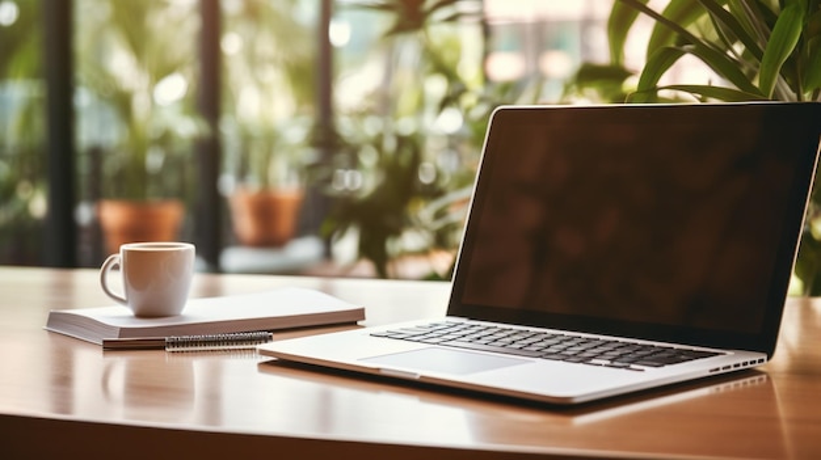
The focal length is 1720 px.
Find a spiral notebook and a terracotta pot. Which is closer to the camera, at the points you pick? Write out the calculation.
Spiral notebook: pixel (209, 316), depth ≈ 154.2 cm
Terracotta pot: pixel (138, 222), depth ≈ 463.8 cm
Compare the depths: 154.2 < 463.8
Closer: spiral notebook
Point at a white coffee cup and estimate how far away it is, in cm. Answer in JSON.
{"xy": [152, 277], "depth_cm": 152.9}
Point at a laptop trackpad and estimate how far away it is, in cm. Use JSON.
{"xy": [445, 361], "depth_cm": 133.4}
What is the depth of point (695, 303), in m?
1.406
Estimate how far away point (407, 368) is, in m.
1.298
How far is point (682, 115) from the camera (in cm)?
147.9
